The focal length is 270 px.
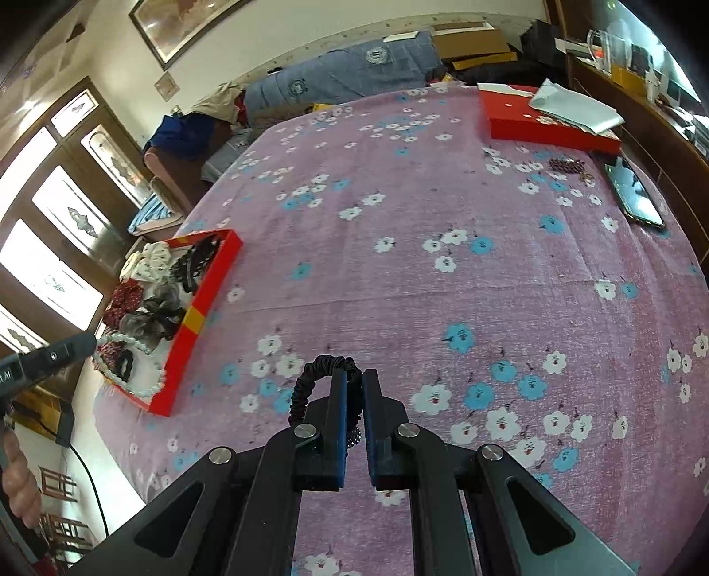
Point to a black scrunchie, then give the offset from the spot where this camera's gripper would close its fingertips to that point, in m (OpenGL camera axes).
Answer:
[310,377], offset (-0.023, -0.003, -0.016)

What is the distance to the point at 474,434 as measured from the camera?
0.517ft

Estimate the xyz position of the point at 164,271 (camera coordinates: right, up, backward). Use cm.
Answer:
(-32.8, 6.1, -39.8)

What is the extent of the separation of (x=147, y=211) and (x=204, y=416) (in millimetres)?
3023

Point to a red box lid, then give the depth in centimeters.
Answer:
(550,129), 25.4 centimeters

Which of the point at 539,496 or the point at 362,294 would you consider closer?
the point at 539,496

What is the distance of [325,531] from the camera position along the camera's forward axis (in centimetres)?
14.8

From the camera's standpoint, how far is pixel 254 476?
0.064 metres

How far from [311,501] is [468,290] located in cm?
21.1

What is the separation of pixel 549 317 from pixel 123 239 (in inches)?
156.73

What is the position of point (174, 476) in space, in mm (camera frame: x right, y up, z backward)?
(-185, -180, -200)

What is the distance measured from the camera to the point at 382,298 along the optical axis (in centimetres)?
24.0

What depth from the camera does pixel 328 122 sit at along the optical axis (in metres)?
0.538

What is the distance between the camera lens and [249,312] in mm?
287

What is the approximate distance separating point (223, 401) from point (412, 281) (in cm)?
21.6

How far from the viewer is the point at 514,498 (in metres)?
0.051

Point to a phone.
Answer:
(636, 200)

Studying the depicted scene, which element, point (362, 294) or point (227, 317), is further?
point (227, 317)

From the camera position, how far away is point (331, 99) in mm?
1323

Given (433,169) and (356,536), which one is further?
(433,169)
